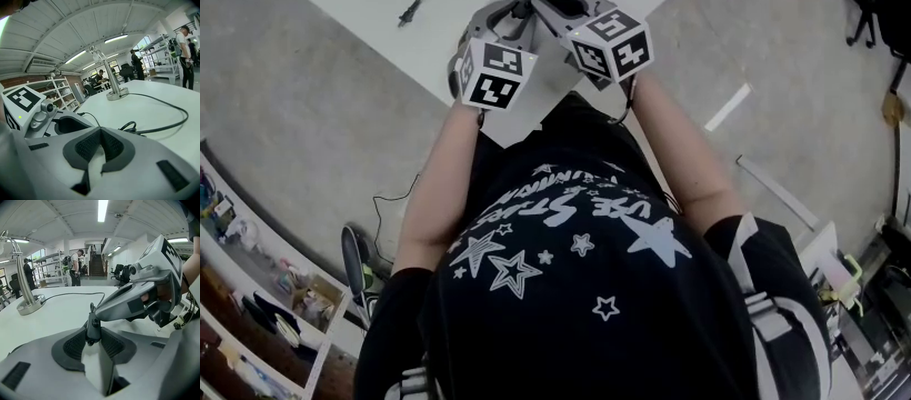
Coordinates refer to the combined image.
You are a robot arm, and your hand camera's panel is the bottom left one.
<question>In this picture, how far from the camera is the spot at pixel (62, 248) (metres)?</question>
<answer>The depth is 3.644 m.</answer>
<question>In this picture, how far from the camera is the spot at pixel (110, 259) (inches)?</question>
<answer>The spot at pixel (110, 259) sits about 214.9 in away.</answer>
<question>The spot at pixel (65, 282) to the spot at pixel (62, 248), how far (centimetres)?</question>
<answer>It's about 413.9 cm.</answer>
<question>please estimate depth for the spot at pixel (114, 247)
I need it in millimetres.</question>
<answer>I'd say 3597 mm.</answer>
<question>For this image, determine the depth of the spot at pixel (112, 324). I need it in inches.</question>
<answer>I'd estimate 5.9 in.</answer>
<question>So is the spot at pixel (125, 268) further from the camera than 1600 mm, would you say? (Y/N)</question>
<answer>Y</answer>
